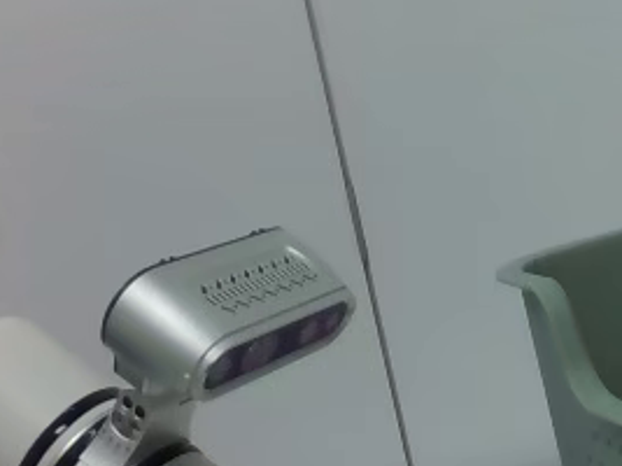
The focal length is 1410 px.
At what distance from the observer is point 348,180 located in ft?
2.846

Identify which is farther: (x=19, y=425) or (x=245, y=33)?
(x=245, y=33)

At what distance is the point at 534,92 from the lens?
0.885 meters

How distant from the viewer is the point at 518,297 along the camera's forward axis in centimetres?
89.8

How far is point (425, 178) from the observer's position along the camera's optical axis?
2.877 ft

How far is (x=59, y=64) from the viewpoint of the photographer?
0.821 metres

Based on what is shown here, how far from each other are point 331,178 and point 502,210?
0.113m

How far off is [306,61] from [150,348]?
0.374m

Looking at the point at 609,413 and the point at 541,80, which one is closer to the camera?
the point at 609,413

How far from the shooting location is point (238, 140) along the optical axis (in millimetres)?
848

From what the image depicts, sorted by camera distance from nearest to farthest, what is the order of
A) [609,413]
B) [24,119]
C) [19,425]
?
[609,413] → [19,425] → [24,119]

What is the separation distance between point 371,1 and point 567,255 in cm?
36.4

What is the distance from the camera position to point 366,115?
86.4 centimetres

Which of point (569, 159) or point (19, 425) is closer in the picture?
point (19, 425)

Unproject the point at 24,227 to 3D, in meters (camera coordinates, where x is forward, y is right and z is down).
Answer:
(0.828, -0.160, -0.003)

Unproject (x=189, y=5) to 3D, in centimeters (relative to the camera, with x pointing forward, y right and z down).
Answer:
(83.2, -6.8, -13.1)

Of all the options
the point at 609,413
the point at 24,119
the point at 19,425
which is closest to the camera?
the point at 609,413

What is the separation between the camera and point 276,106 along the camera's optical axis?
2.790 ft

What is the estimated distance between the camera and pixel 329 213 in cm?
86.6

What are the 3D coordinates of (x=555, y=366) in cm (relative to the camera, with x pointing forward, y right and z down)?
(46.9, 8.2, 4.5)

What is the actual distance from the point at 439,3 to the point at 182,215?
0.202 m

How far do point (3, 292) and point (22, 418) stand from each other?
0.299m

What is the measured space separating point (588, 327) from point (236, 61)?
36.7cm
